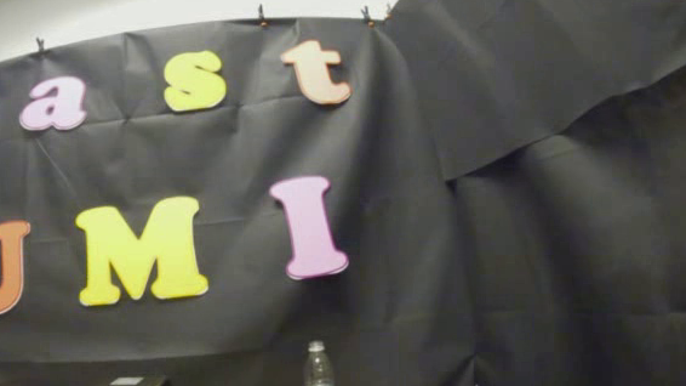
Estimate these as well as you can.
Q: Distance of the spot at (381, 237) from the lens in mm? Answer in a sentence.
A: The picture puts the spot at (381, 237) at a depth of 1074 millimeters.
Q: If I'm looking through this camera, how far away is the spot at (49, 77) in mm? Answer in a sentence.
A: The range from the camera to the spot at (49, 77) is 1019 millimeters.
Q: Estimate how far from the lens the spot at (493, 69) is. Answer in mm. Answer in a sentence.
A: Measured from the camera, the spot at (493, 69) is 923 millimeters away.
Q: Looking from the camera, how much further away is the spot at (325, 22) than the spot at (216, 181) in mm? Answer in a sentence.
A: The camera's distance to the spot at (325, 22) is greater than its distance to the spot at (216, 181) by 301 millimeters.
